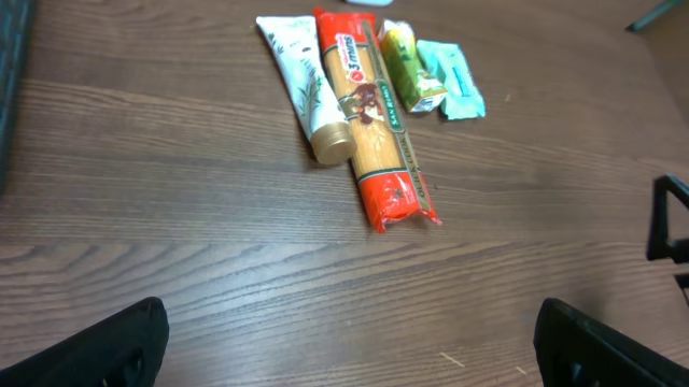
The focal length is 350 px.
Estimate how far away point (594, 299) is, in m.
0.49
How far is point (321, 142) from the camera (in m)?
0.38
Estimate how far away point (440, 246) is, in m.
0.43
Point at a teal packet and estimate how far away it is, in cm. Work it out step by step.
Pixel: (463, 105)
Edges: (437, 42), (467, 118)
Size in pixels = √((467 − 437)² + (118 − 42)²) = 82 px
Actual size ≈ 12.5 cm
Depth = focal length × actual size / size in pixels = 350 × 12.5 / 82 = 53.4 cm
